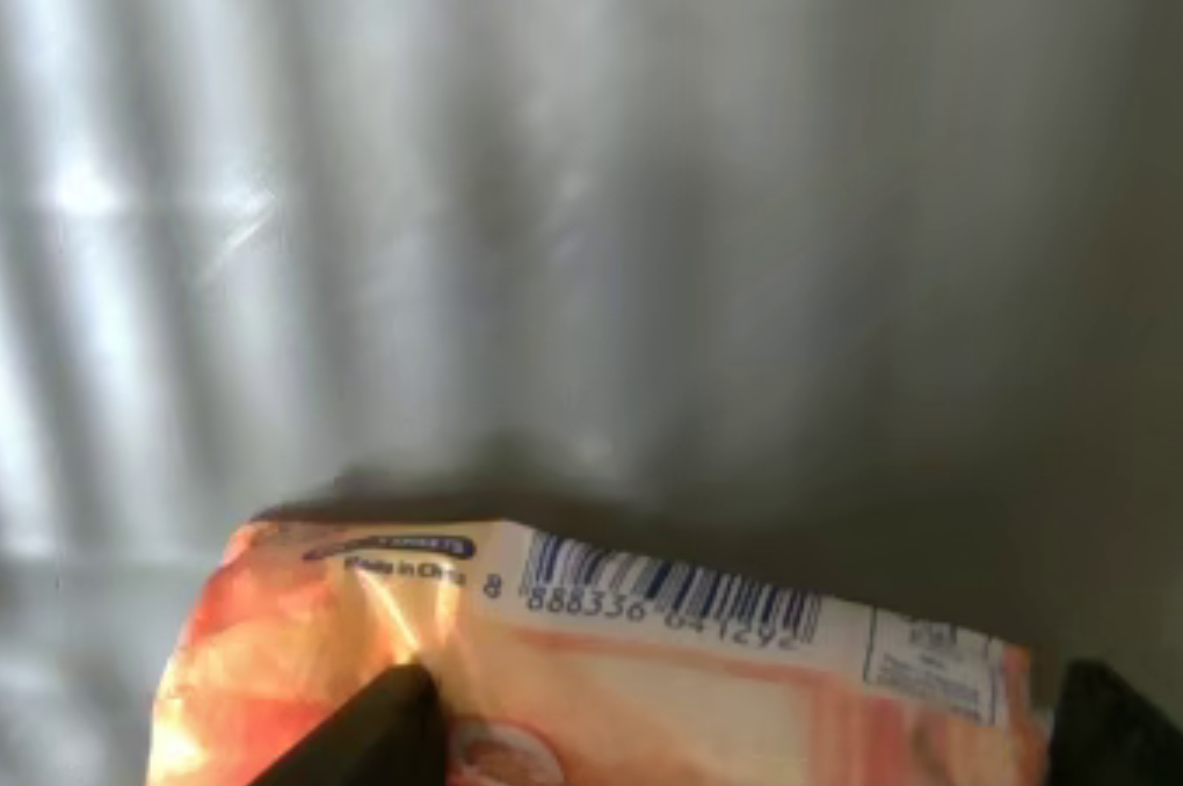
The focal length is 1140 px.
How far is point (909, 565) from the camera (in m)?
0.10
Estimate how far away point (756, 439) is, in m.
0.10
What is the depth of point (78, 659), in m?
0.12
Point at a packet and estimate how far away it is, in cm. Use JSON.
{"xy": [742, 780], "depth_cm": 8.4}
